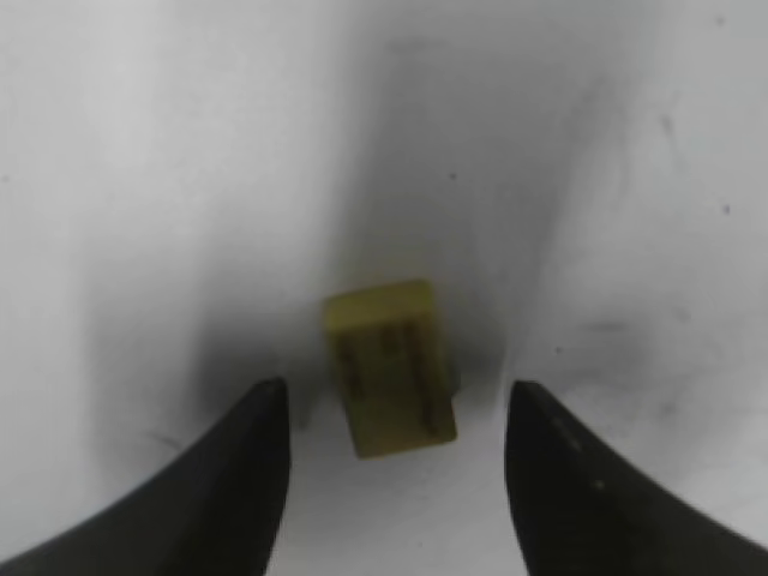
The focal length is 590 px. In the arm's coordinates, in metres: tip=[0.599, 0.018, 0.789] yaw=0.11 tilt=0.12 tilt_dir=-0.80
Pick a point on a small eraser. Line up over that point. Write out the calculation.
Small eraser: pixel (391, 370)
Where the gripper would land: (397, 439)
Offset right in the image ≈ -0.001 m
Offset up in the image ≈ 0.017 m
Image right, in the arm's axes = (cos(yaw), sin(yaw)) = (cos(0.11), sin(0.11)) = (0.994, 0.110)
Image up, in the arm's axes = (-sin(yaw), cos(yaw)) = (-0.110, 0.994)
Move = offset right × image right + offset up × image up = -0.001 × (0.994, 0.110) + 0.017 × (-0.110, 0.994) = (-0.003, 0.017) m
Target = tip + move = (0.599, 0.018) + (-0.003, 0.017) = (0.596, 0.035) m
Distance to move = √((-0.003)² + 0.017²) = 0.017 m
Lined up to begin with (within 0.02 m)? 0.017 < 0.02, so yes
